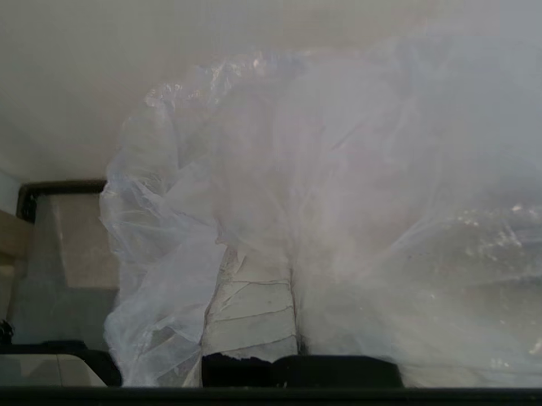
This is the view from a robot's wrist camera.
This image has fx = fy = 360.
(1) Which is the more distant of the spot at <265, 39> and the spot at <99, 172>?
[A] the spot at <265, 39> [B] the spot at <99, 172>
Solution: [B]
(2) I'm trying to figure out if the spot at <79, 43> or the spot at <42, 110> is closer to the camera. Which?
[A] the spot at <42, 110> [B] the spot at <79, 43>
Solution: [B]
(3) How far does the spot at <79, 43> sit from the spot at <99, 172>?
[A] 22.0 cm [B] 36.2 cm [C] 13.4 cm
Solution: [B]
(4) From the camera, how far is the spot at <60, 32>?
[A] 35.6 cm [B] 60.6 cm
Solution: [A]
(5) Need depth of the spot at <311, 32> from the camera.
[A] 37.9 cm [B] 20.6 cm
Solution: [A]
